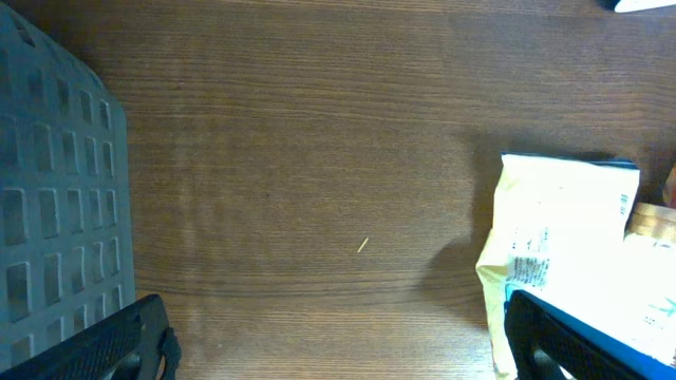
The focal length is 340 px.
tcp to the grey basket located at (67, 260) along the approach axis, how far
92mm
What lateral offset do the fingertips have to make up to be aligned with the grey basket?
162mm left
